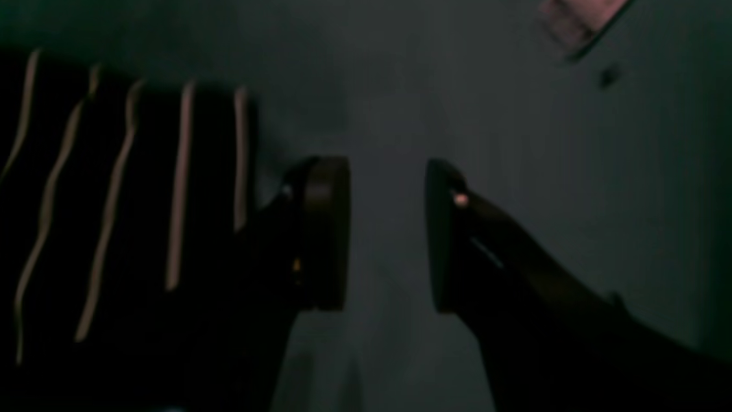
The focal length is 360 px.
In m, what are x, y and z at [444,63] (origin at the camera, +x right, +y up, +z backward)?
(0.059, 0.107, -0.263)

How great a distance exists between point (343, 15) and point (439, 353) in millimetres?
242

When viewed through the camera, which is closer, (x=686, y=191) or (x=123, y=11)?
(x=123, y=11)

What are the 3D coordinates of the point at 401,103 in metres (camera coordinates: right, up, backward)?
(0.025, 0.073, -0.251)

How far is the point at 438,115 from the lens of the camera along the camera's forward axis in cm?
25.6

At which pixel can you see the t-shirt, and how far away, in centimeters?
(99, 195), 20.3 centimeters

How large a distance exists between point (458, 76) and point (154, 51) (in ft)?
0.662

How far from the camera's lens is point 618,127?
291 millimetres

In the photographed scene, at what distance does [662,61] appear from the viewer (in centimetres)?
31.1

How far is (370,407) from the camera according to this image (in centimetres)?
22.2

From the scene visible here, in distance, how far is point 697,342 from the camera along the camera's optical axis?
0.283 metres

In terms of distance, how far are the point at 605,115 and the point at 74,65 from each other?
377 millimetres

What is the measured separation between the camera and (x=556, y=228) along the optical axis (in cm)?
26.6

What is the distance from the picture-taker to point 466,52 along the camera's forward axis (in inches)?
10.57

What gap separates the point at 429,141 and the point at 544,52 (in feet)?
0.436

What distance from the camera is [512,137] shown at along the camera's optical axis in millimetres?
267

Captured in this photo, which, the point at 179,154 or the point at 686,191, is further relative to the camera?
the point at 686,191
